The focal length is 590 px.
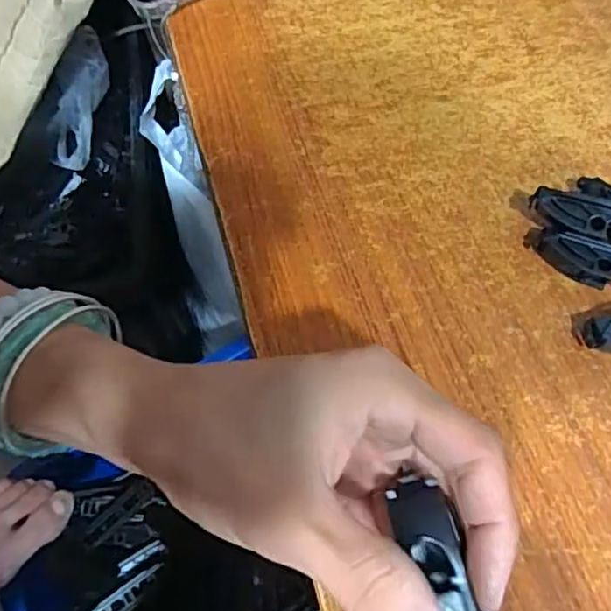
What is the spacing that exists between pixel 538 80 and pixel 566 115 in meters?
0.03

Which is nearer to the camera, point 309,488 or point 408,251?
point 309,488

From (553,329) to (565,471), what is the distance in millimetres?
62

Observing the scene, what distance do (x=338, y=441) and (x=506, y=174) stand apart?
0.20 meters

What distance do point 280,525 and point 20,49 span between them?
65.3 cm

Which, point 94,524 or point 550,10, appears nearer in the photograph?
point 550,10

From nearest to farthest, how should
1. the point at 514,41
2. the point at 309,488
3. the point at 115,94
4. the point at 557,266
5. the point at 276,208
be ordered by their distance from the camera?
the point at 309,488, the point at 557,266, the point at 276,208, the point at 514,41, the point at 115,94

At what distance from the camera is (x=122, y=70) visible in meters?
0.83

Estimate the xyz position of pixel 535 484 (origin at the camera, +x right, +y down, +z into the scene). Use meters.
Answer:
(0.093, 0.070, 0.240)

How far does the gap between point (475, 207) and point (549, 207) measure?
4.1 centimetres

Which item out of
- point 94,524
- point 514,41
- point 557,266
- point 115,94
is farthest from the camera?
point 115,94

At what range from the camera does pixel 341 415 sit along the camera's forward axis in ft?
0.56

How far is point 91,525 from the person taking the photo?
0.57 meters

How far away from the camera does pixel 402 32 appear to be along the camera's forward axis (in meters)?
0.37

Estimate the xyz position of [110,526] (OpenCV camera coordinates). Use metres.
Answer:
(-0.169, 0.191, 0.574)

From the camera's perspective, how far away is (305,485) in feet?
0.52

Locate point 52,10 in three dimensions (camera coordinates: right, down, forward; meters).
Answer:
(-0.264, -0.311, 0.604)

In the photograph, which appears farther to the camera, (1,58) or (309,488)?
(1,58)

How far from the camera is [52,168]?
75.4cm

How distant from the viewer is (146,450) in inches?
6.96

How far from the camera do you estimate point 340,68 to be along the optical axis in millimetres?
354

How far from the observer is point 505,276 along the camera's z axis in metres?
0.28

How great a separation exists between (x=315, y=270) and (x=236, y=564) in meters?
0.36
